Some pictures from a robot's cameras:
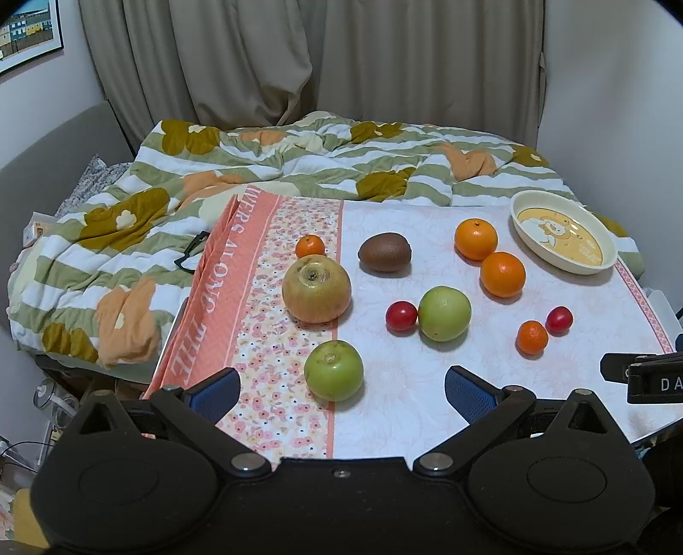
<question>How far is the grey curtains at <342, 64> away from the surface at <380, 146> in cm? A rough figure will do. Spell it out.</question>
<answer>fifty-one centimetres</answer>
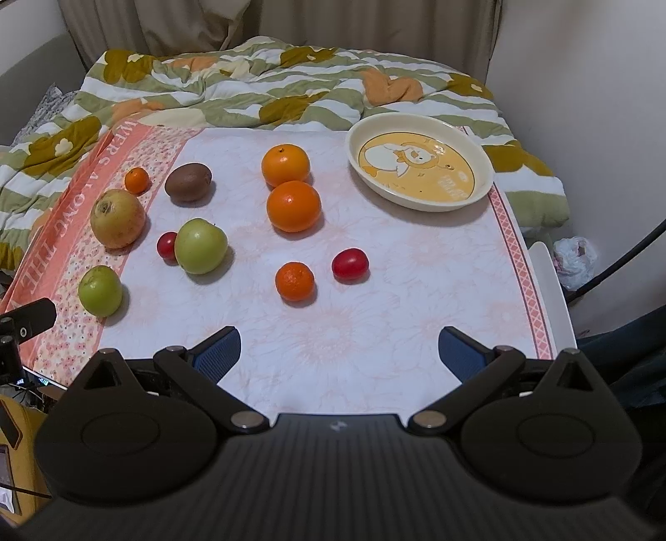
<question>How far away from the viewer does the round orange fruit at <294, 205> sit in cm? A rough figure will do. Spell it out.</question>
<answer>thirty-one centimetres</answer>
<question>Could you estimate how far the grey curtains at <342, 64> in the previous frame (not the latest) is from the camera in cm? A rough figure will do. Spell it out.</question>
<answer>one hundred fifteen centimetres</answer>
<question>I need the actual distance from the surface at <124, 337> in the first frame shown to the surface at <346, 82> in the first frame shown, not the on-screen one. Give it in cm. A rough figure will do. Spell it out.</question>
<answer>one hundred thirty-six centimetres</answer>
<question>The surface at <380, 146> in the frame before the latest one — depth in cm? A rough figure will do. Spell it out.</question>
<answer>one hundred nine centimetres</answer>
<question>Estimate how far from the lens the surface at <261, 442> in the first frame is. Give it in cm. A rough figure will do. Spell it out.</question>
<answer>twenty-six centimetres</answer>
